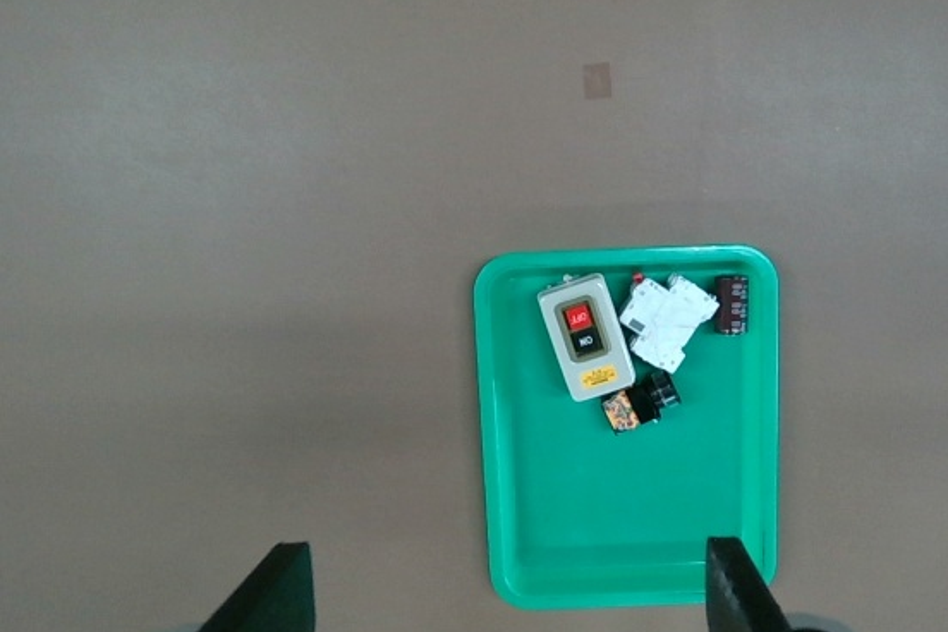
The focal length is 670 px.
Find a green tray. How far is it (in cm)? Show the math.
Pixel: (605, 517)
Endpoints: (624, 250), (637, 603)
Size in the image = sqrt((637 - 624)**2 + (603 - 250)**2) = 353 px
Actual size ~ 32.9 cm
Distance = focal length * actual size / size in the image = 670 * 32.9 / 353 = 62.4 cm
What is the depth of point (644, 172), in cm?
58.4
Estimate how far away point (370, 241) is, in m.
0.594
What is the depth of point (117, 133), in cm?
58.1
